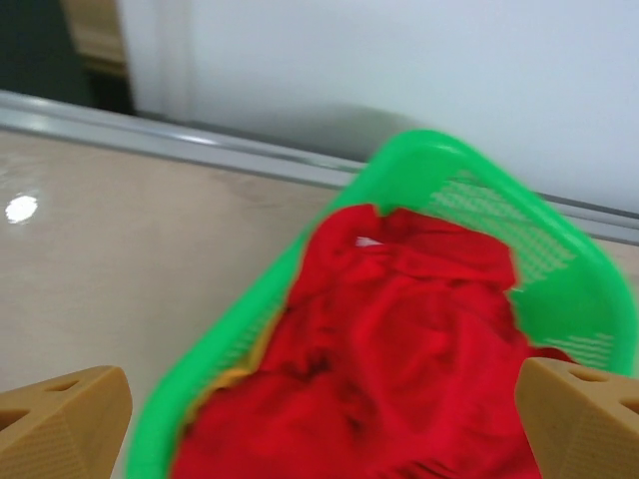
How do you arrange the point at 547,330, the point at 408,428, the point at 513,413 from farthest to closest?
the point at 547,330 > the point at 513,413 > the point at 408,428

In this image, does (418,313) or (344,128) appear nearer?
(418,313)

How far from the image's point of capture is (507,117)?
451mm

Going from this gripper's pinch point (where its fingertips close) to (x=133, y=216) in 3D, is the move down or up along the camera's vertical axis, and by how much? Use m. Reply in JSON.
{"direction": "up", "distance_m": 0.053}

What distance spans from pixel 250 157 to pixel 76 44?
8.07 inches

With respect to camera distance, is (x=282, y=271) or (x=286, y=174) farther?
(x=286, y=174)

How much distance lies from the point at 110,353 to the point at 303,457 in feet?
0.558

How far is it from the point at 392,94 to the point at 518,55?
0.417ft

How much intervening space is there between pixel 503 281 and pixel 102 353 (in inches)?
13.21

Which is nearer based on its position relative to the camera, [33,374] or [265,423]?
[265,423]

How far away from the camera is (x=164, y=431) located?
20.5 cm

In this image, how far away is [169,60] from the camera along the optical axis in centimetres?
40.7

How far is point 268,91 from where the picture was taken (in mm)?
437

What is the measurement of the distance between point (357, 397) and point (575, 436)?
0.577 feet

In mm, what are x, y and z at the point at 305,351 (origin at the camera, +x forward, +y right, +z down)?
(259, -7, 76)

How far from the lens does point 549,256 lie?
367 millimetres

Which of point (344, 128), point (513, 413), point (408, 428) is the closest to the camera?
point (408, 428)

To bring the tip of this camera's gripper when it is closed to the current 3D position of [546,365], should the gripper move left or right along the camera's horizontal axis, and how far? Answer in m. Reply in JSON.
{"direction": "right", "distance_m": 0.049}

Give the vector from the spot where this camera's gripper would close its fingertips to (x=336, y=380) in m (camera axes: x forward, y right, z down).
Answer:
(0.162, 0.013, 0.060)

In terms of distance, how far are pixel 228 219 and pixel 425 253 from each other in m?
0.185

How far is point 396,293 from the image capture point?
0.274 m

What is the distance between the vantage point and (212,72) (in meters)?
0.421

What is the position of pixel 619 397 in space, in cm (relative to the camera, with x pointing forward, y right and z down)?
(7.0, 5.5, 2.9)

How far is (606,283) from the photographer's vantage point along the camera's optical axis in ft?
1.109

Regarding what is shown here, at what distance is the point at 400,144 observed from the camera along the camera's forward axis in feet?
1.123

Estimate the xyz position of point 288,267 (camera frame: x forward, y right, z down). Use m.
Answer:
(0.261, -0.018, 0.021)

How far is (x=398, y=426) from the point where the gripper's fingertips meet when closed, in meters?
0.147
